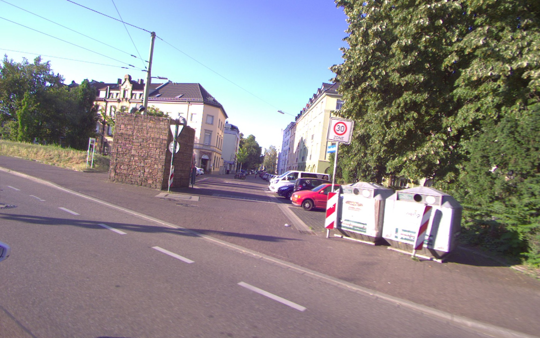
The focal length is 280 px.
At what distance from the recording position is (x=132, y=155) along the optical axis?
46.4ft

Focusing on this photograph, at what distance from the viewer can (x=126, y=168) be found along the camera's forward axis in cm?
1419

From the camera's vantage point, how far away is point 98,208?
25.7 ft

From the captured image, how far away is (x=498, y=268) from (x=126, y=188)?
44.9 ft

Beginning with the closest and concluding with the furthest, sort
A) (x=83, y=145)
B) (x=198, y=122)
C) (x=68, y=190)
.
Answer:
(x=68, y=190), (x=83, y=145), (x=198, y=122)

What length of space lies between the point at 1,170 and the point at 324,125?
35.9 meters

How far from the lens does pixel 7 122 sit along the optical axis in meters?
39.0

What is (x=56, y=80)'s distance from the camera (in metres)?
39.6

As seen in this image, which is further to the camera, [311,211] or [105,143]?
[105,143]

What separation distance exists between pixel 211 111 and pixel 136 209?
40931 millimetres

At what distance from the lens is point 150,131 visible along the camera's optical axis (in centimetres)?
1401

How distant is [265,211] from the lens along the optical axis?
11985mm

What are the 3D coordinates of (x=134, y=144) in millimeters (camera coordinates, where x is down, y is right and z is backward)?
(-1552, -6956, -14085)

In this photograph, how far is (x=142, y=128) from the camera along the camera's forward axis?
1408 cm

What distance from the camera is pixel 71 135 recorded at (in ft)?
123

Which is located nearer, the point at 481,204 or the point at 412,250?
the point at 412,250

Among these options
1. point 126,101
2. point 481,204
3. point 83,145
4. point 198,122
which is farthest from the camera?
point 126,101

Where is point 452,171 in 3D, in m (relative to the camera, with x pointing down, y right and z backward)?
(-0.19, 6.77, -10.37)

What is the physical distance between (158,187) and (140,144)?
226cm

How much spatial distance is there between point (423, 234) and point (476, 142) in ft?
18.7

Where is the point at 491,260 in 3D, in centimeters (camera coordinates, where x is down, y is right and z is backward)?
(206, 564, -711)

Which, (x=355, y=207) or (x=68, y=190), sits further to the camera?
(x=68, y=190)

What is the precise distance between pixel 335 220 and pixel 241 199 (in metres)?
7.66
